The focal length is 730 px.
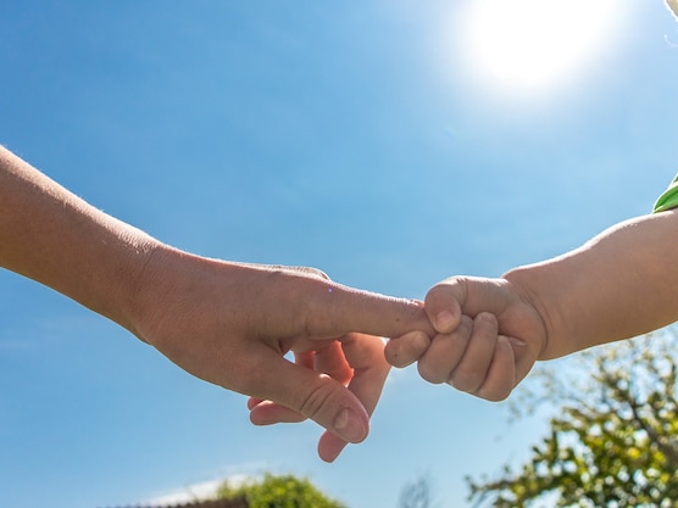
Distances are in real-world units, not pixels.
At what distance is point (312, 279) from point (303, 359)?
0.33 meters

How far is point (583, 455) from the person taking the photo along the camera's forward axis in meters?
5.63

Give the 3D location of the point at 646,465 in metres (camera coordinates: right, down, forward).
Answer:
(2.34, 1.61, 5.50)

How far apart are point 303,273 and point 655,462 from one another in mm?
4927

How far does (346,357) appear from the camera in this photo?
1794 mm

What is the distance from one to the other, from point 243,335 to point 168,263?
0.23m

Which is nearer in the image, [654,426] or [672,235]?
[672,235]

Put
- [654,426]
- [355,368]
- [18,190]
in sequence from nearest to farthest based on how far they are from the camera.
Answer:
[18,190] < [355,368] < [654,426]

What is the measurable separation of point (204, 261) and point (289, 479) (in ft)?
30.7

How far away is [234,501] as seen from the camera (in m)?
7.05

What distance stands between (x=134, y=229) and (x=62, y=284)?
196 mm

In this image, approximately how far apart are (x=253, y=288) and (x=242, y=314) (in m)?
0.06

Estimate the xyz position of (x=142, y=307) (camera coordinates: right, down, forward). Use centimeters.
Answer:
(-41, 11, 152)

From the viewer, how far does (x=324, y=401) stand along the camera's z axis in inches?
59.9

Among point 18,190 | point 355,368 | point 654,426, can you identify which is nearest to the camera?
point 18,190

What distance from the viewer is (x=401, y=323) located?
158 cm

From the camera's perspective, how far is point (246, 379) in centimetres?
149

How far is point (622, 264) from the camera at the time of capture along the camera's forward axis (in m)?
1.66

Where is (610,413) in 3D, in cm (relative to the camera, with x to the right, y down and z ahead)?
(257, 151, 687)

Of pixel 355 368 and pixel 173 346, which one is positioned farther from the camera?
pixel 355 368

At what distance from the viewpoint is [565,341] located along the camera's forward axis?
169cm

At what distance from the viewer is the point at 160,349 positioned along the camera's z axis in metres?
1.54
